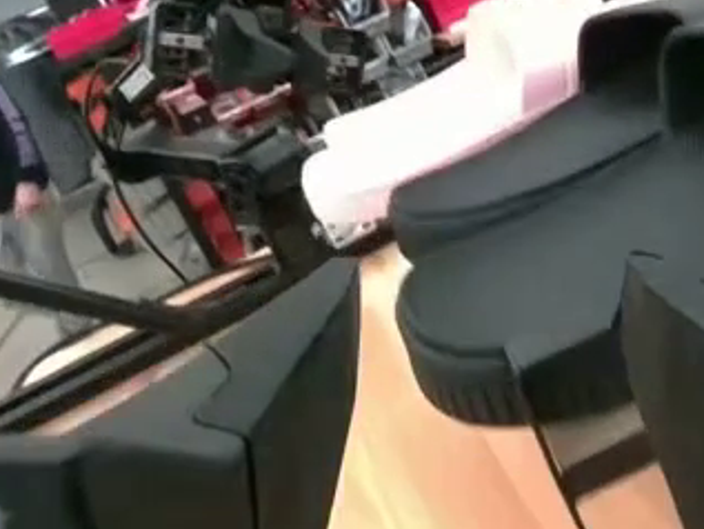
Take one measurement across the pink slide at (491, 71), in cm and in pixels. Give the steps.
True size ~ 18.8 cm
Edge pixels: (304, 191), (600, 2)
Size in pixels = sqrt((600 - 304)**2 + (191 - 2)**2) = 351 px
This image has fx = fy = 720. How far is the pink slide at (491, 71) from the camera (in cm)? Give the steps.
Distance from the camera = focal length * true size / size in pixels = 720 * 18.8 / 351 = 38.6 cm
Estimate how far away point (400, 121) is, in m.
0.448
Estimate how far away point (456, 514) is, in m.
0.376
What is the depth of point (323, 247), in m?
0.746
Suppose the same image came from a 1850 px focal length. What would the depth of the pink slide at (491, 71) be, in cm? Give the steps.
Distance from the camera = focal length * true size / size in pixels = 1850 * 18.8 / 351 = 99.1 cm
